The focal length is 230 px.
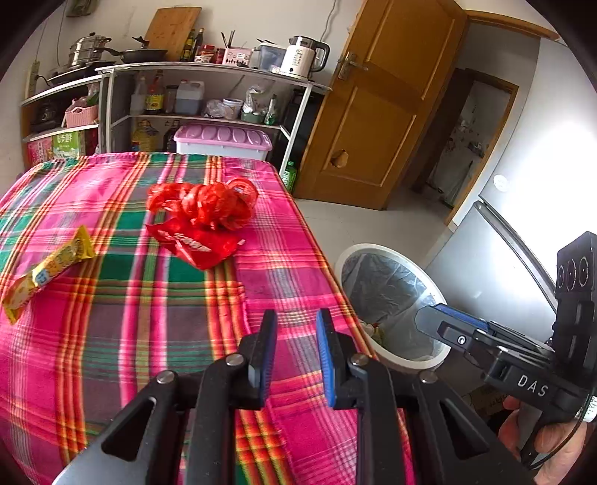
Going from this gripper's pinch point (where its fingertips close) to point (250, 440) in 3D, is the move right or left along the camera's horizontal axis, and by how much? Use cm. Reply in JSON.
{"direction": "left", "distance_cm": 2.9}

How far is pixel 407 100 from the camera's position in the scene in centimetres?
108.3

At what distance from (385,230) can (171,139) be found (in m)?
1.563

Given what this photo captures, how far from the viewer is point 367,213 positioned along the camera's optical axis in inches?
64.05

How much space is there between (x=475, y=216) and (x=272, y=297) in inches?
27.39

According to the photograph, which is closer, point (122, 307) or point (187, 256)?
point (122, 307)

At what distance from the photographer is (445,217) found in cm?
244.2

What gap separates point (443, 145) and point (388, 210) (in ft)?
5.243

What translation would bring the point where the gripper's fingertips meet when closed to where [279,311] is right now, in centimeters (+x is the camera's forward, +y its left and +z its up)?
(7.4, 1.4, -1.5)

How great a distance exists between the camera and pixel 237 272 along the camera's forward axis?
0.220m

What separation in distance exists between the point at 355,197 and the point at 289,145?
667mm

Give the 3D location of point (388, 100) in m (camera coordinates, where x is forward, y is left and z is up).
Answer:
(1.073, -0.568, 0.943)

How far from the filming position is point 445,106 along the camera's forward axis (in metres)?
1.849

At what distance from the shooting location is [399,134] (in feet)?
4.159

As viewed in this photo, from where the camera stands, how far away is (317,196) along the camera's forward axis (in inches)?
58.31

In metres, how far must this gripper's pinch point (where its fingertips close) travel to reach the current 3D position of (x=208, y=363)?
0.080

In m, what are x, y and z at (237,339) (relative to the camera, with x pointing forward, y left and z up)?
(0.170, 0.046, -0.066)

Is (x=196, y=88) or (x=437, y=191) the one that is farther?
(x=437, y=191)

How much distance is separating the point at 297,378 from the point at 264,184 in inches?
12.03

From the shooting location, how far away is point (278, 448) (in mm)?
115

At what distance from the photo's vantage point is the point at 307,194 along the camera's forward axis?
4.736 feet

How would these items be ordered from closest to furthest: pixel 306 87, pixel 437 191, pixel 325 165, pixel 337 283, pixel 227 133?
pixel 337 283 → pixel 306 87 → pixel 227 133 → pixel 325 165 → pixel 437 191

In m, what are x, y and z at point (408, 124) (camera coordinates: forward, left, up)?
(1.220, -0.758, 0.883)

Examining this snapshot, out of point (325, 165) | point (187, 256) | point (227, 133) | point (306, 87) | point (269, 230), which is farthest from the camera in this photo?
point (325, 165)

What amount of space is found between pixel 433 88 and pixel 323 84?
0.785 metres

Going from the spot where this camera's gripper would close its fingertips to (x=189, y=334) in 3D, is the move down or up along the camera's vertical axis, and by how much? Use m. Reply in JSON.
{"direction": "down", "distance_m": 0.026}

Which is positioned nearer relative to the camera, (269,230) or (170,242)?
(170,242)
